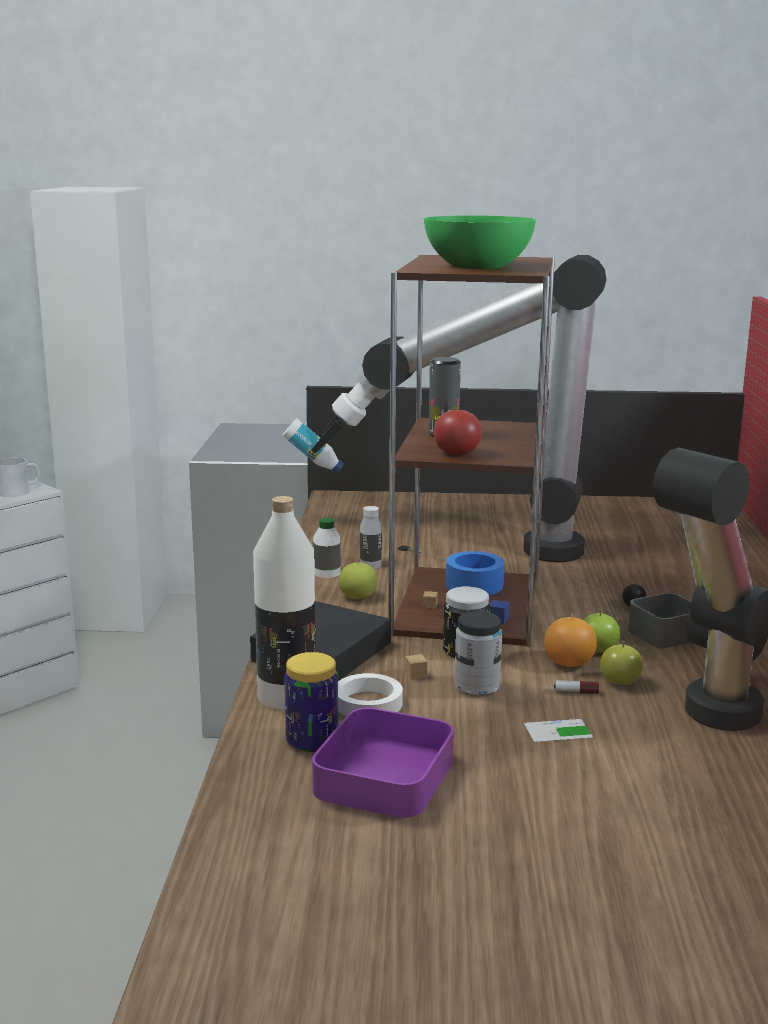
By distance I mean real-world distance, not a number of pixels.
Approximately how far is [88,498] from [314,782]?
8.506 ft

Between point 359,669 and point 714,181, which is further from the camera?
point 714,181

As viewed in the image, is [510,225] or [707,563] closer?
[707,563]

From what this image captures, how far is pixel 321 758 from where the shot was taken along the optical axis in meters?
1.463

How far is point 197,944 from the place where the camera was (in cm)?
117.0

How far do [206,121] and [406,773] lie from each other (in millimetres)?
2908

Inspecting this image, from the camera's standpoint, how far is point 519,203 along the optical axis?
388.7 cm

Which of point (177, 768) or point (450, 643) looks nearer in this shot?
point (450, 643)

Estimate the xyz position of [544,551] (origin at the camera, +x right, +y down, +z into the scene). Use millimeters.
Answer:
(321, 79, 2248)

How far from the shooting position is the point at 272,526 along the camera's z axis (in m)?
1.599

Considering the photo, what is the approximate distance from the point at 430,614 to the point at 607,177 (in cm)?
241.4

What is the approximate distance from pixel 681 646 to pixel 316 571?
700 mm

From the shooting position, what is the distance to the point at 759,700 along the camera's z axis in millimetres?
1620

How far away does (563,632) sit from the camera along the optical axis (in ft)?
5.797

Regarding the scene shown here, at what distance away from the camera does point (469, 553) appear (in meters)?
2.126

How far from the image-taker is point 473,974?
1131mm

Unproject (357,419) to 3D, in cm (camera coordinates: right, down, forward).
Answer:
(-5.5, -19.2, 233.2)
